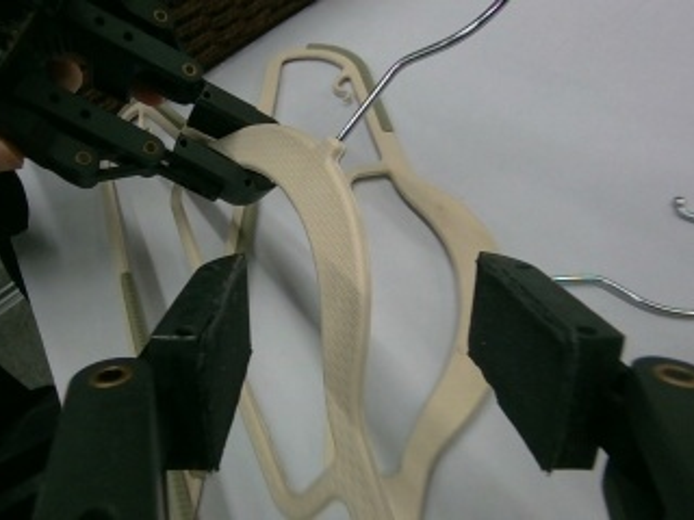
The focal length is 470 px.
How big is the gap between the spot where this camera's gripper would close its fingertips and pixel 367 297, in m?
0.01

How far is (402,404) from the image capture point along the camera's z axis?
17.3 centimetres

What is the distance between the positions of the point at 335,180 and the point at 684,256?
138 mm

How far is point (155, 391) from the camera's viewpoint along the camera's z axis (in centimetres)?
6.4

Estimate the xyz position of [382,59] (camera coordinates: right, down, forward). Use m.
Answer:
(0.022, -0.128, 0.302)

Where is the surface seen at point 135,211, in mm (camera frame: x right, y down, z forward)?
(-126, -29, 273)

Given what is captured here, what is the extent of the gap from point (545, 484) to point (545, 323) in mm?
98

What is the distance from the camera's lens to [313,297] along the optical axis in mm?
208

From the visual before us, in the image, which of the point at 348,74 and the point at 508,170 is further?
the point at 348,74

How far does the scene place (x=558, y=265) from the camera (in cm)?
19.1

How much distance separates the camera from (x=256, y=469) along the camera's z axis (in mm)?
170

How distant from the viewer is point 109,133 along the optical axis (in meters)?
0.16

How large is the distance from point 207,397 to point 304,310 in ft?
0.45

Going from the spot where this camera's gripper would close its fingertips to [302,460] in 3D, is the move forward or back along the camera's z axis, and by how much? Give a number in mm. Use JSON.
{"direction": "forward", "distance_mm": 56}

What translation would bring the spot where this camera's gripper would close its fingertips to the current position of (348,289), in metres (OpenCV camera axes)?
(-0.002, 0.001, 0.014)

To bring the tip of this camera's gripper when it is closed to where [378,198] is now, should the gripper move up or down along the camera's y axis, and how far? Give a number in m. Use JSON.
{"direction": "up", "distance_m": 0.037}

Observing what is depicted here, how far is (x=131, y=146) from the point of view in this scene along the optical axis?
15.9 cm

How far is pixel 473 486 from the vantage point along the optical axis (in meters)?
0.15

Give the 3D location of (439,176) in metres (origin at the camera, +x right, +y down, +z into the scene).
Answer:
(0.045, -0.041, 0.233)

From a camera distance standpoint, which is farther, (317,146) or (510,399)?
(317,146)

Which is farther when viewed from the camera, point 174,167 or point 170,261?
point 170,261

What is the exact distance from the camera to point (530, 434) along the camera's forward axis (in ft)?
0.27

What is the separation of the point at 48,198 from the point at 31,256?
0.05m

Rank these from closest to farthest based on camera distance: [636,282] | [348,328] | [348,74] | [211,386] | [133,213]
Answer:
[211,386] → [348,328] → [636,282] → [133,213] → [348,74]

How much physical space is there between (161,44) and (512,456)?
7.49 inches

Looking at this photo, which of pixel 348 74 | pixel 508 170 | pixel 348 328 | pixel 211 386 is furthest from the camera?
pixel 348 74

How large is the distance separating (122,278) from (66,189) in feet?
0.36
